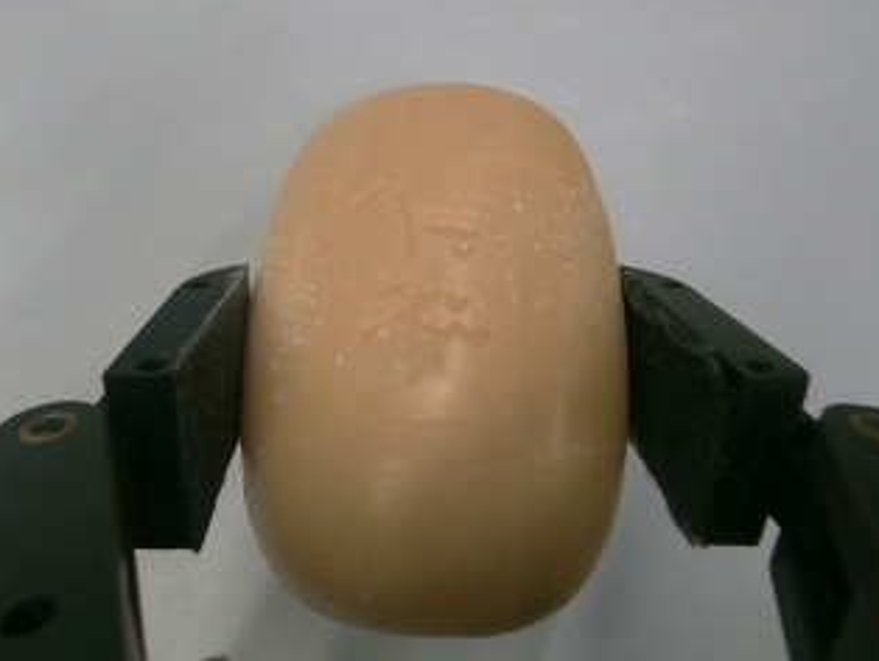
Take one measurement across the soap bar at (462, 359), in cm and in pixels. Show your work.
Physical size ~ 5.7 cm
Opposite edges: (247, 359), (625, 359)
Size in the image = 625 - 247 = 378 px
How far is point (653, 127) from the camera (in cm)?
15.0
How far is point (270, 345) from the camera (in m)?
0.091
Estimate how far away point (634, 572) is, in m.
0.130
